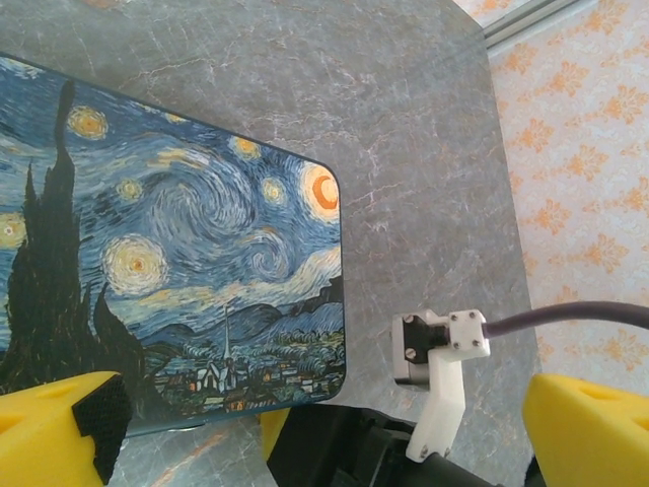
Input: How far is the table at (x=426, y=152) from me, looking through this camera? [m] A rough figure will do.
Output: 0.47 m.
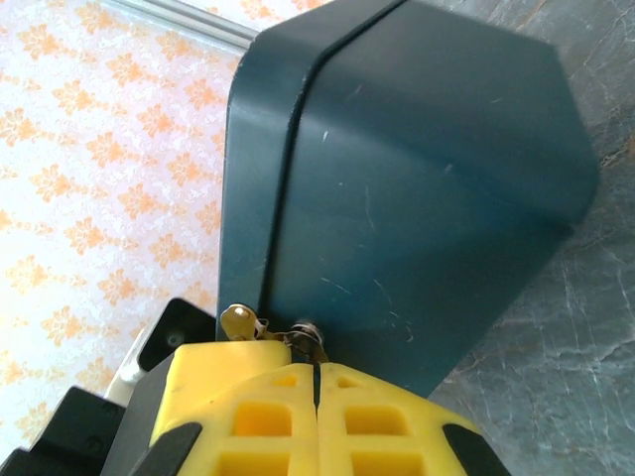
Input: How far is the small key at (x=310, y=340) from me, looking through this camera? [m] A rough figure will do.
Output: 0.12 m.
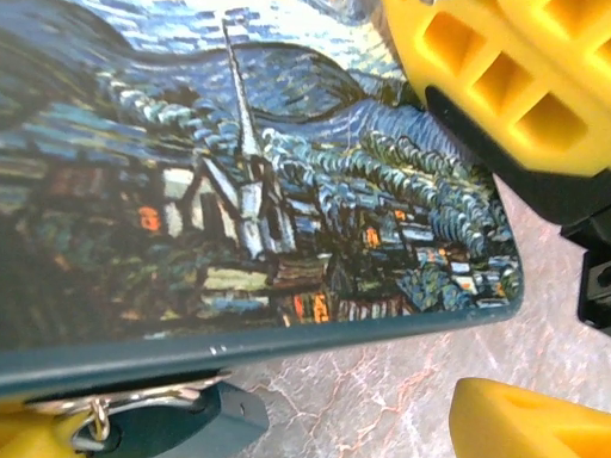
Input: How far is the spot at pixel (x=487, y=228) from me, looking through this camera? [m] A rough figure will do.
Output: 0.10 m.
